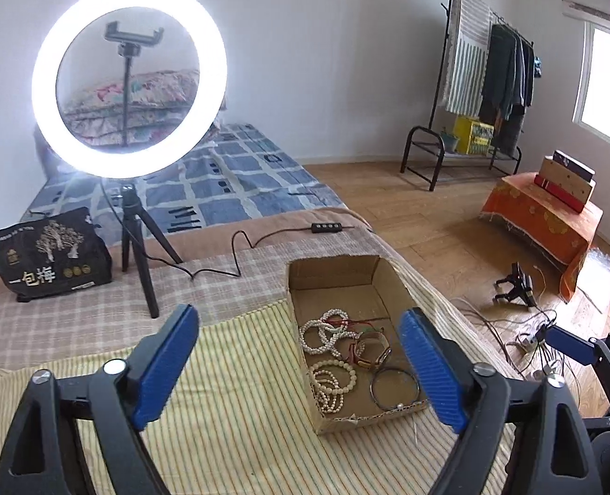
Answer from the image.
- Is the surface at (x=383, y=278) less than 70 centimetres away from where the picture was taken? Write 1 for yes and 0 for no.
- 1
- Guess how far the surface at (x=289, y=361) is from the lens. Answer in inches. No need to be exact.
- 14 inches
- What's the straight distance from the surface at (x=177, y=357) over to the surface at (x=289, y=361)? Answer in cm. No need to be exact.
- 30 centimetres
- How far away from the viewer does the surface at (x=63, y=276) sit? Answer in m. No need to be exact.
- 0.37 metres
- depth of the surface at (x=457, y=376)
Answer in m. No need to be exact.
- 0.07 metres
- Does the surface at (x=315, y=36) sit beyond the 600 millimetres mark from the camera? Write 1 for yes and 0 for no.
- 1
